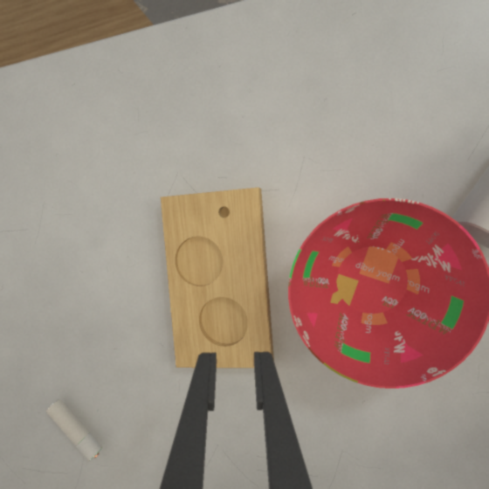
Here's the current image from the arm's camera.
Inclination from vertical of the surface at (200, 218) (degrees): 90
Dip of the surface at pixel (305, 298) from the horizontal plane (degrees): 60
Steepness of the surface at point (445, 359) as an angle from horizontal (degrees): 69
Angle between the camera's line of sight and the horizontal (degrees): 78
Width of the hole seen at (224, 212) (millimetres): 7
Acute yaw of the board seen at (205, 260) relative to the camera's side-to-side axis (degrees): 85
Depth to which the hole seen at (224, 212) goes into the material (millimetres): 5
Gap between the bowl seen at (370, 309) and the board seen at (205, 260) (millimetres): 26
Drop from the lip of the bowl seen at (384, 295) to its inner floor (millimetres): 37
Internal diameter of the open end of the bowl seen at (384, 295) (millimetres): 83
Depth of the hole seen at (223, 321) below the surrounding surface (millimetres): 5
